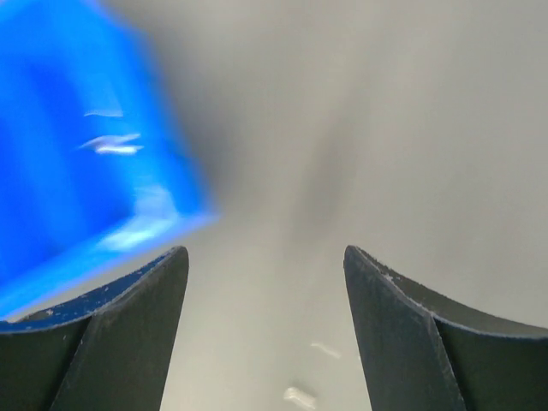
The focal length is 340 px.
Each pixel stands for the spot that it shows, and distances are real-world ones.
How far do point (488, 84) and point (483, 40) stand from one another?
0.032 metres

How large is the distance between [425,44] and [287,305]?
0.229 metres

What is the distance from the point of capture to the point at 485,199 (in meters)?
0.242

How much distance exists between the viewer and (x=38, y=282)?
0.829ft

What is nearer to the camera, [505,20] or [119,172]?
[505,20]

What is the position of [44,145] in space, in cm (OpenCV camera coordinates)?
(-22.0, -6.0, 31.8)

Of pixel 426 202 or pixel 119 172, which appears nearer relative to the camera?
pixel 426 202

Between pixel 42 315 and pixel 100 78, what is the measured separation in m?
0.287

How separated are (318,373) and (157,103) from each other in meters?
0.266

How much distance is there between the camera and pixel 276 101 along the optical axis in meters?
0.274

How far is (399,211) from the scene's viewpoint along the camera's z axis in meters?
0.255

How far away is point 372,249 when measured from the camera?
26.0 centimetres

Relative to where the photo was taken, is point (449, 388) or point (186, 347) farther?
point (186, 347)

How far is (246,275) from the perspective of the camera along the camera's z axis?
282 millimetres

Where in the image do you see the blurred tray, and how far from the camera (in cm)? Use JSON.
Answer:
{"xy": [77, 145], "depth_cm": 30.7}

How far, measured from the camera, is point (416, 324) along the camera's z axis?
76mm

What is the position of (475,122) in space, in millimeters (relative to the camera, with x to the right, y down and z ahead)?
(147, -63, 243)

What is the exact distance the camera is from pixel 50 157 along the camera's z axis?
0.317 metres
